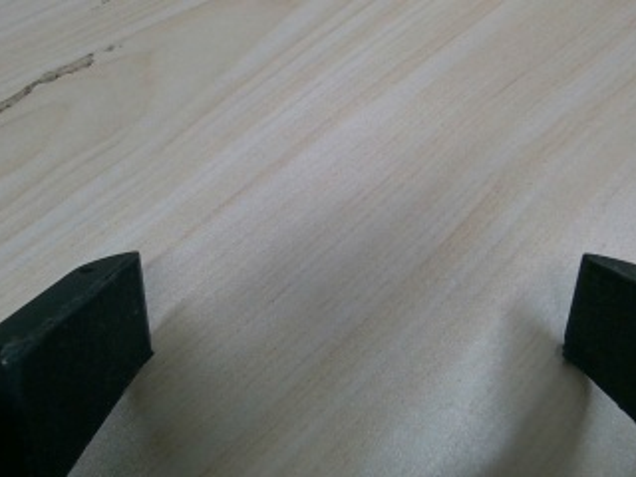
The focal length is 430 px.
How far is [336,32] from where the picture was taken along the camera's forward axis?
0.143 m

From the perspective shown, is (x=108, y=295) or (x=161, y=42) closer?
(x=108, y=295)

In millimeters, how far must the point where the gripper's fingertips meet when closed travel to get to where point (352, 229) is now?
9

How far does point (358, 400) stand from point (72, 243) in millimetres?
80

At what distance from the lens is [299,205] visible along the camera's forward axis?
11.2 cm

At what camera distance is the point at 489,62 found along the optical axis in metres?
0.137

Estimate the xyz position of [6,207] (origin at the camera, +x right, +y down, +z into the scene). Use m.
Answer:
(-0.082, -0.008, 0.112)

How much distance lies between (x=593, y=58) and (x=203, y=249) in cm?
13.5

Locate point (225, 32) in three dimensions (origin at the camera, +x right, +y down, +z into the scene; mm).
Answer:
(-31, -69, 143)

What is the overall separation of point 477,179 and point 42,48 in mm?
144

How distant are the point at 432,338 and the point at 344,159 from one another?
5.3cm

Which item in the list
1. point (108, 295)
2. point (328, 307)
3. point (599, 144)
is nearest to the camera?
point (108, 295)

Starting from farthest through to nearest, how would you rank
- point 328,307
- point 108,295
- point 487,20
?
point 487,20 > point 328,307 > point 108,295

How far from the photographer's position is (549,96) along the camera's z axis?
130 millimetres

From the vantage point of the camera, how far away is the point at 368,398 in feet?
0.299

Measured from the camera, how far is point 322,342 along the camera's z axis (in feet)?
0.316

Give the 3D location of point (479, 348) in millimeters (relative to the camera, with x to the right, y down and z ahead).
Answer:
(36, 25, 96)

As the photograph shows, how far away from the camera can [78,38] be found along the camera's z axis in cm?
14.2

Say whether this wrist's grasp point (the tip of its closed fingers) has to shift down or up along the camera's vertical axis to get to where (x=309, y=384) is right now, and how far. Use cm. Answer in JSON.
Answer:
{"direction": "down", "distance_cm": 2.5}

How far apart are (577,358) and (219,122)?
0.108 m

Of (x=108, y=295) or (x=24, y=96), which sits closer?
(x=108, y=295)

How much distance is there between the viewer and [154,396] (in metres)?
0.091

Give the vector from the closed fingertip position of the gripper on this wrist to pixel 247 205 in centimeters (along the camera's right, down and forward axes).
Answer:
(-2.9, -1.5, 0.0)

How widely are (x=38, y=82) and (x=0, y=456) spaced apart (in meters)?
0.119

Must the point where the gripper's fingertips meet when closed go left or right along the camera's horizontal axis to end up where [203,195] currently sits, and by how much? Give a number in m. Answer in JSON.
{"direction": "left", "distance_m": 0.040}

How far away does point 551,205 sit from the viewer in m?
0.112

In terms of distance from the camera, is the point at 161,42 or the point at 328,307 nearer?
the point at 328,307
